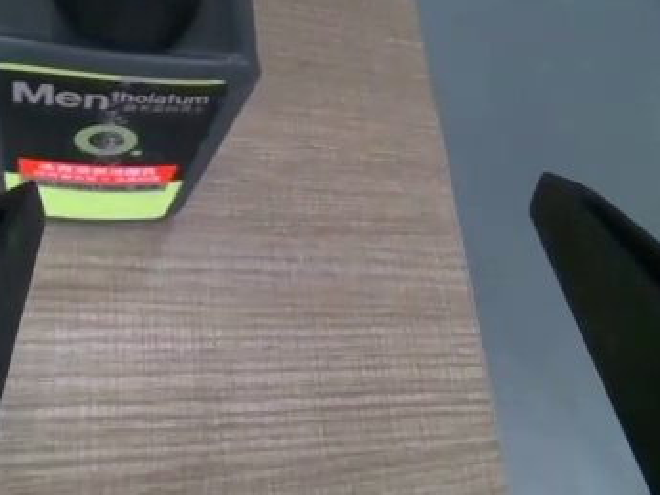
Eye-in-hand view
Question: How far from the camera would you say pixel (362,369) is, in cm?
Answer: Somewhere near 24 centimeters.

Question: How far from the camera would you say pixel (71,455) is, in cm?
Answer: Somewhere near 19 centimeters.

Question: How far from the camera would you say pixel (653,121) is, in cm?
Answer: Somewhere near 155 centimeters.

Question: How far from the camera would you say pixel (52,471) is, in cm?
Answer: Somewhere near 18 centimeters.

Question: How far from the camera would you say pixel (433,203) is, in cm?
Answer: Somewhere near 29 centimeters.

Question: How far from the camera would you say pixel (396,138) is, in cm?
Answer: Somewhere near 29 centimeters.

